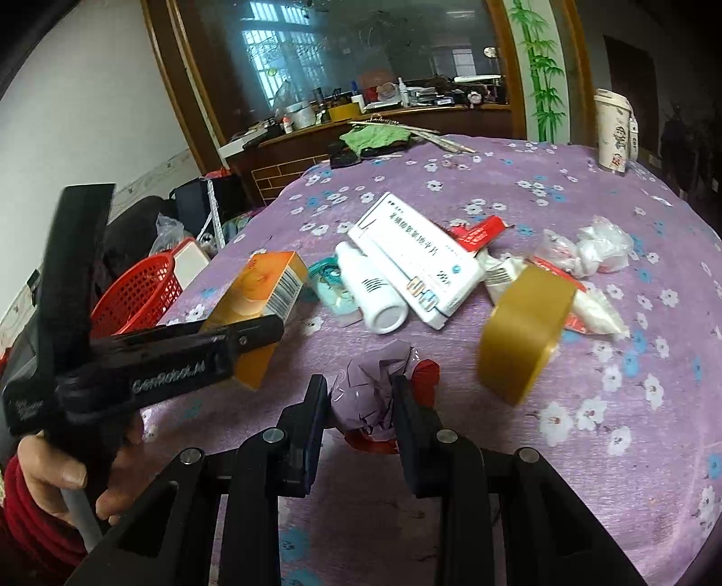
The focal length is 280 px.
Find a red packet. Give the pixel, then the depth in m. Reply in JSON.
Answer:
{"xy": [479, 232], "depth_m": 0.195}

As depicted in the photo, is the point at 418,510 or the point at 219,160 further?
the point at 219,160

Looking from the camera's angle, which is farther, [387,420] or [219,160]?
[219,160]

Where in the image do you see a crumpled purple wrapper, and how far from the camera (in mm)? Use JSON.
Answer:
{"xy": [372, 392], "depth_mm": 104}

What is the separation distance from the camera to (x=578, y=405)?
0.12 meters

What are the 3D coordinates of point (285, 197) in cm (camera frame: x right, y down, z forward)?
(-13.1, -21.3, 47.9)

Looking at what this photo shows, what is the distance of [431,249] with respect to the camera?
17.9 cm

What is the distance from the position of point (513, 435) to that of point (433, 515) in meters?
0.06

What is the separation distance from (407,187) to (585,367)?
0.34m

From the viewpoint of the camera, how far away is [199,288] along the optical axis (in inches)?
12.58

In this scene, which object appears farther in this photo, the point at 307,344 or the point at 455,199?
the point at 455,199

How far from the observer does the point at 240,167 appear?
1.12 metres

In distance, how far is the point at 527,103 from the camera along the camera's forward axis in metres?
0.61

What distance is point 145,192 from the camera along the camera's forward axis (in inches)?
43.98

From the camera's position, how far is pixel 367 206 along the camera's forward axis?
367 millimetres

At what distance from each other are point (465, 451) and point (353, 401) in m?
0.05

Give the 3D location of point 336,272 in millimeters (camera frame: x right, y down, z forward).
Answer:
(-16, -34, 239)

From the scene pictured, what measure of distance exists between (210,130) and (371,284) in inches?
63.67

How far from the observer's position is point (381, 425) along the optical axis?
0.336ft
